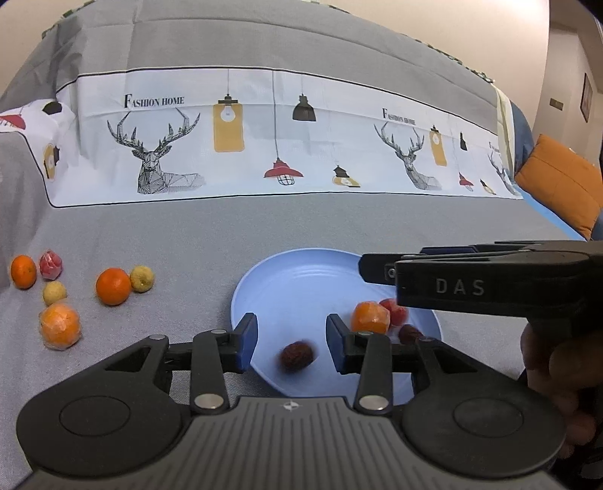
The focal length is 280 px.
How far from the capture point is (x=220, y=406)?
2.29 inches

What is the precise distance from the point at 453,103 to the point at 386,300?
0.871 meters

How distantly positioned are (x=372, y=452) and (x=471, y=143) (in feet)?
3.563

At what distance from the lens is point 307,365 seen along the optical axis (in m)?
0.213

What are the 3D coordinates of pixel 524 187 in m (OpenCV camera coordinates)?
(1.154, -0.320, 1.023)

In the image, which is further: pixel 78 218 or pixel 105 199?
pixel 105 199

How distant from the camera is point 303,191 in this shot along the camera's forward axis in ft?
1.674

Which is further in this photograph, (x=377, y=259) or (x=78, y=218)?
(x=78, y=218)

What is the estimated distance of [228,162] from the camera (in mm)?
507

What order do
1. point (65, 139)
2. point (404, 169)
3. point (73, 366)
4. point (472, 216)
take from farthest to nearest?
point (404, 169), point (472, 216), point (65, 139), point (73, 366)

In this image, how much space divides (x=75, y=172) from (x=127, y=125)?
0.445 ft

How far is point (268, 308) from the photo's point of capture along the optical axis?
0.850 ft

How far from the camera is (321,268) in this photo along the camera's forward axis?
31.5cm

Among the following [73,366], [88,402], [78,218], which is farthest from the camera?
[78,218]

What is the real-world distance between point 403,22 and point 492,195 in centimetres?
68.6

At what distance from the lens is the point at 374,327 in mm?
226

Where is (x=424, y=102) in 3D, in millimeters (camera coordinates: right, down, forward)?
(395, -454, 700)

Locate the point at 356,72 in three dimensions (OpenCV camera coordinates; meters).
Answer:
(0.159, -0.455, 0.597)

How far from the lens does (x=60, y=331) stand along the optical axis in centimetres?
16.3

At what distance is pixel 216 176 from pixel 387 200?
34.0 cm

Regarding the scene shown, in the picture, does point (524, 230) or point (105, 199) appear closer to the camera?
point (105, 199)

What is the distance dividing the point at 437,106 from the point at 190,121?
2.419 ft

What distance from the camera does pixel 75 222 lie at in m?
0.317
